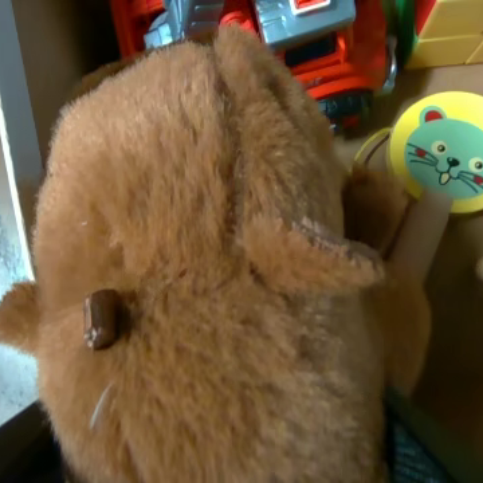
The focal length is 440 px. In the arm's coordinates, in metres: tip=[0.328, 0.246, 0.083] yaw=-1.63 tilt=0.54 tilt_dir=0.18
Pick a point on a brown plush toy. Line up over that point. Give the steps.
Brown plush toy: pixel (222, 326)
Going straight down, the gripper lands at: (227, 399)
Offset right in the picture ~ 0.003 m
Offset up in the picture ~ 0.018 m
Picture right, in the arm's axes = (cos(yaw), sin(yaw)) = (cos(-1.63), sin(-1.63)) = (-0.059, -0.998)
Picture up, in the arm's axes = (-sin(yaw), cos(yaw)) = (0.998, -0.059)
Move = offset right * picture right + offset up * picture up = 0.003 * (-0.059, -0.998) + 0.018 * (0.998, -0.059) = (0.018, -0.004) m
New position = tip + move = (0.328, 0.246) + (0.018, -0.004) = (0.346, 0.242) m
Distance to move = sqrt(0.018**2 + (-0.004)**2) = 0.018 m
Lined up before moving (within 0.02 m)? 0.018 < 0.02, so yes
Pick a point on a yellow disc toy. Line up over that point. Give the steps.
Yellow disc toy: pixel (456, 142)
Going straight down, the gripper lands at: (227, 399)
Offset right in the picture ~ 0.078 m
Offset up in the picture ~ 0.080 m
Picture right, in the arm's axes = (cos(yaw), sin(yaw)) = (cos(-1.63), sin(-1.63)) = (-0.059, -0.998)
Picture up, in the arm's axes = (-sin(yaw), cos(yaw)) = (0.998, -0.059)
Move = offset right * picture right + offset up * picture up = 0.078 * (-0.059, -0.998) + 0.080 * (0.998, -0.059) = (0.075, -0.083) m
New position = tip + move = (0.328, 0.246) + (0.075, -0.083) = (0.403, 0.163) m
Distance to move = sqrt(0.075**2 + (-0.083)**2) = 0.112 m
Lined up before moving (within 0.02 m)? 0.112 >= 0.02, so no
